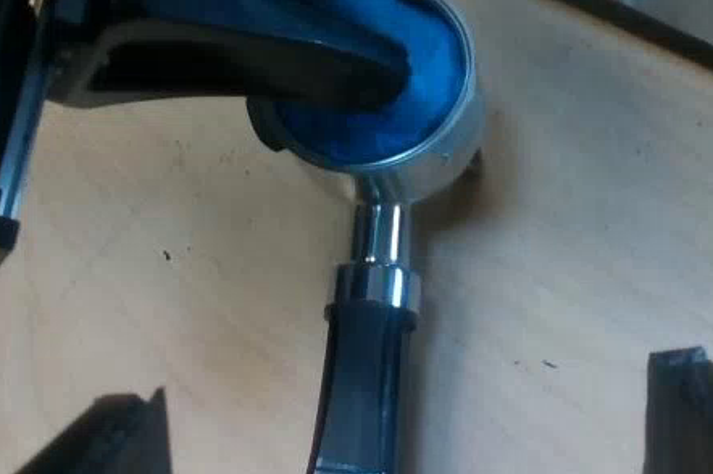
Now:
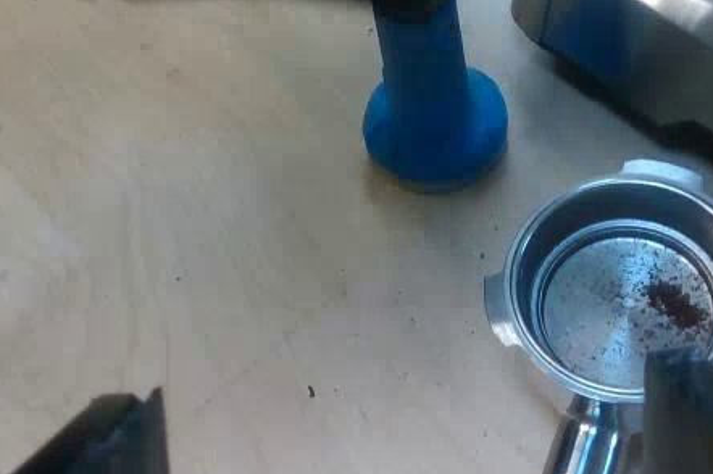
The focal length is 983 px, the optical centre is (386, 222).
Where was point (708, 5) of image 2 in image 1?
out of view
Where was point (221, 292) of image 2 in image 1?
[70, 187]
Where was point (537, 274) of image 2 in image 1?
hidden
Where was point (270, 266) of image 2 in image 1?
[111, 154]
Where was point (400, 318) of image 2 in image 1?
[237, 173]
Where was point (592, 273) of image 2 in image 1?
hidden
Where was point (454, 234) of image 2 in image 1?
hidden
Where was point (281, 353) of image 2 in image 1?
[133, 227]
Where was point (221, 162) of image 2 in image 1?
hidden
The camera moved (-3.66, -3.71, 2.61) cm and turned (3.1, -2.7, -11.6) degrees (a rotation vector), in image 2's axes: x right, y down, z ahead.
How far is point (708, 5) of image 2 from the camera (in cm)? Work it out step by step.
Same point in image 1: out of view, so can't triangulate
Depth by eye ≈ 28.8 cm
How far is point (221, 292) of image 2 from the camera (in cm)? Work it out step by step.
Same point in image 1: (70, 187)
Lens distortion: small
With the camera's turn undone = (70, 187) rotated by (-3.1, 2.7, 11.6) degrees = (129, 183)
Shift in y = 183 - 292 = -109 px
Pixels from centre = 183 - 222 = -39 px
Depth = (focal length · move down - pixels from centre · move ahead) / shift = (983 · (-3.71) - (-39) · 2.61) / (-109) = (-3646.93 - (-101.79)) / (-109) = -3545.14 / (-109) = 32.5 cm
